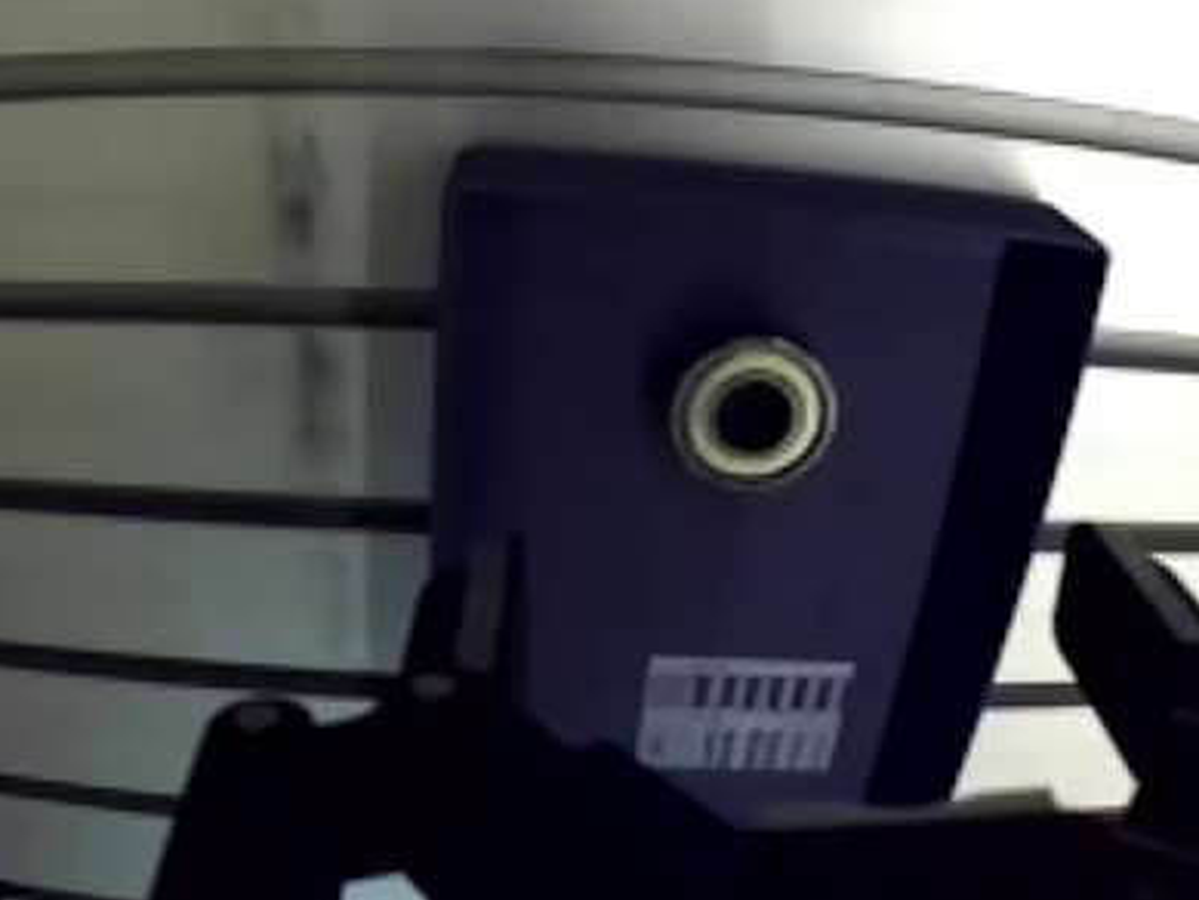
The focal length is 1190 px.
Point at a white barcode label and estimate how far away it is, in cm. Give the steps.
Pixel: (738, 713)
Opposite edges: (643, 712), (840, 718)
Apparent size = sqrt((840 - 643)^2 + (718 - 712)^2) = 197 px
True size ≈ 5.0 cm
Depth = focal length * true size / apparent size = 1190 * 5.0 / 197 = 30.2 cm
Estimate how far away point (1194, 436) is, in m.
0.26
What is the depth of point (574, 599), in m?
0.27
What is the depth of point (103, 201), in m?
0.23
